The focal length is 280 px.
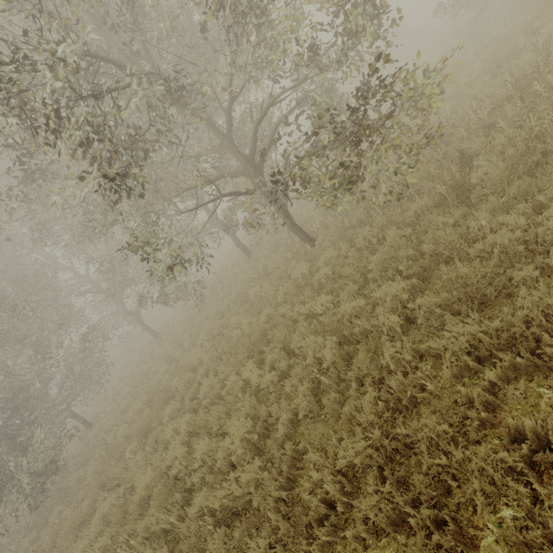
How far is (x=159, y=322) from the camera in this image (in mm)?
25359

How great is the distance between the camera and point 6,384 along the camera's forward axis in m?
11.4

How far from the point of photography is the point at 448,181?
5.68 meters

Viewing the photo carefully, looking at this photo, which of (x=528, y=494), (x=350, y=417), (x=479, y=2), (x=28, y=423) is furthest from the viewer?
(x=479, y=2)

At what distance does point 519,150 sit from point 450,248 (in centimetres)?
198

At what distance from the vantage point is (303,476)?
4105mm

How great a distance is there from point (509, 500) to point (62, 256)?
864 inches

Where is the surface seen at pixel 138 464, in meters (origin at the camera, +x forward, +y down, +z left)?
(7.80, 5.30, 3.89)

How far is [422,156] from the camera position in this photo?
7477mm

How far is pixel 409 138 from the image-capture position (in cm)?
528

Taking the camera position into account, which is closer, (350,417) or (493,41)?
(350,417)

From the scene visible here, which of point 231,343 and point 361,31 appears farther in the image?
point 231,343

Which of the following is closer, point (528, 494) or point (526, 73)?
point (528, 494)

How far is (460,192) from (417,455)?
5.06m

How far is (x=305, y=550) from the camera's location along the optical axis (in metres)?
3.24

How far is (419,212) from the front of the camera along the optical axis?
6223 millimetres

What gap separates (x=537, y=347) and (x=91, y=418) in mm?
21211

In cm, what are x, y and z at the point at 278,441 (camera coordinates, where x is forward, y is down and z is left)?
(479, 285, -4)

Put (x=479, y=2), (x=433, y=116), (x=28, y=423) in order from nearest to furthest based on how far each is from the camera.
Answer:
(x=433, y=116) → (x=28, y=423) → (x=479, y=2)

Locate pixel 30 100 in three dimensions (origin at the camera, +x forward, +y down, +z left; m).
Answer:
(4.11, -2.62, 3.66)

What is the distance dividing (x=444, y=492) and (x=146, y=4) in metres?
9.19

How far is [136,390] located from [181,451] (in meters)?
10.00

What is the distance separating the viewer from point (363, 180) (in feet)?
19.3
